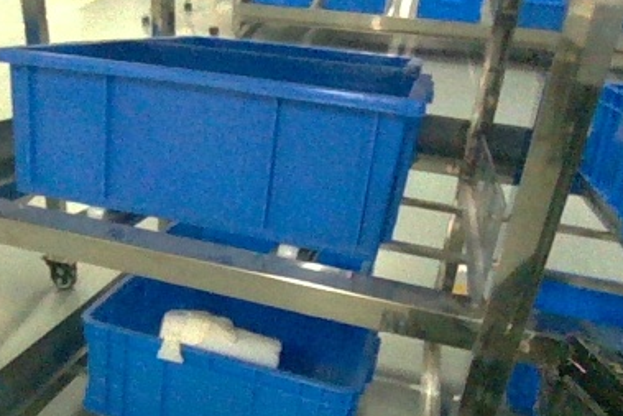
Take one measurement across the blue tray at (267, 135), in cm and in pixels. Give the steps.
Physical size ≈ 44.7 cm
Edges: (14, 84), (409, 164)
Size in the image = √((409 - 14)² + (164 - 84)²) = 403 px
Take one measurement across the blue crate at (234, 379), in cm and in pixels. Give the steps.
Physical size ≈ 40.1 cm
Edges: (88, 343), (356, 410)
Size in the image = √((356 - 88)² + (410 - 343)²) = 276 px
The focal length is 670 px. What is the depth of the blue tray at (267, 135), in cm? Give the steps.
Distance from the camera = focal length × physical size / size in the image = 670 × 44.7 / 403 = 74.3 cm
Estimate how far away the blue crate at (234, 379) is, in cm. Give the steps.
Distance from the camera = focal length × physical size / size in the image = 670 × 40.1 / 276 = 97.3 cm
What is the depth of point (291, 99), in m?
0.646
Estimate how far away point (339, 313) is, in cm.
65.6
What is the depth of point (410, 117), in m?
0.623
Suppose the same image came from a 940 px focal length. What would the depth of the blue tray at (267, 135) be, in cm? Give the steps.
Distance from the camera = focal length × physical size / size in the image = 940 × 44.7 / 403 = 104.3 cm
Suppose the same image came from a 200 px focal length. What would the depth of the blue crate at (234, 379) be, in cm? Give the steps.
Distance from the camera = focal length × physical size / size in the image = 200 × 40.1 / 276 = 29.1 cm
